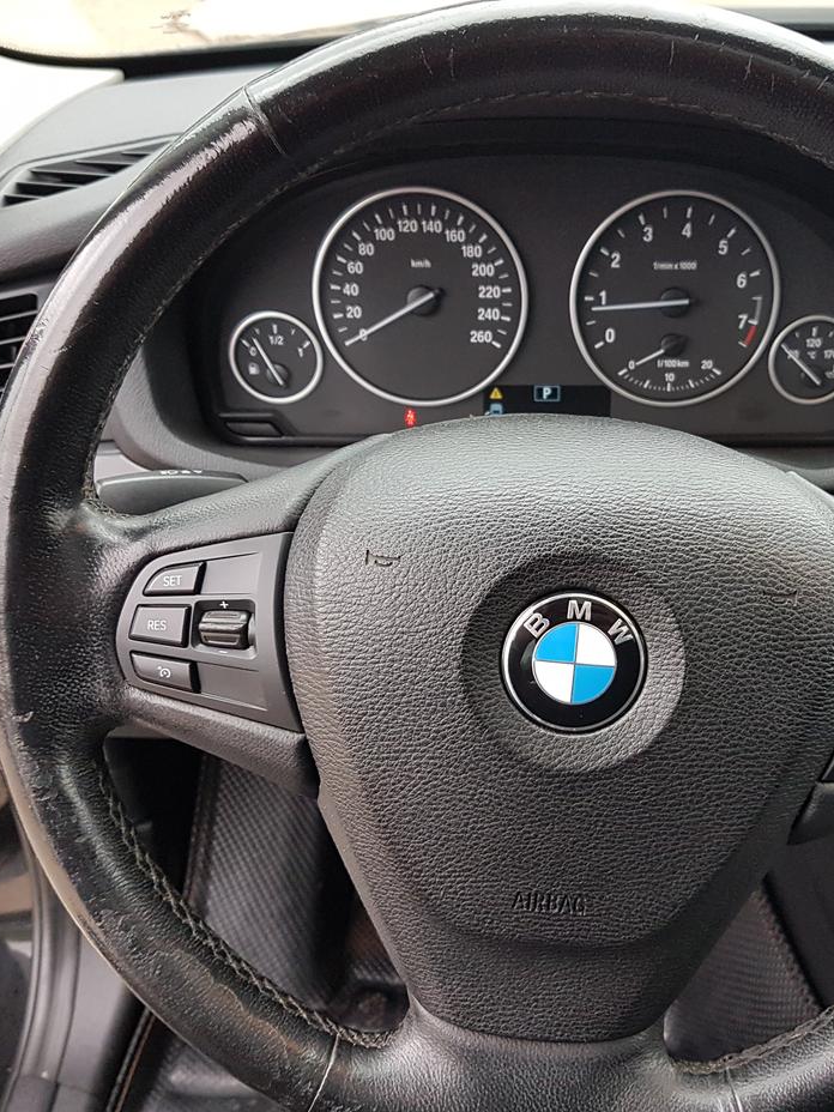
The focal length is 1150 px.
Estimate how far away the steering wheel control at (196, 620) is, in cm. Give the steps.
Edge pixels: (289, 533), (289, 731)
Real span ~ 6.5 cm
Apparent span = 731 - 533 = 198 px
Depth = focal length * real span / apparent span = 1150 * 6.5 / 198 = 37.8 cm
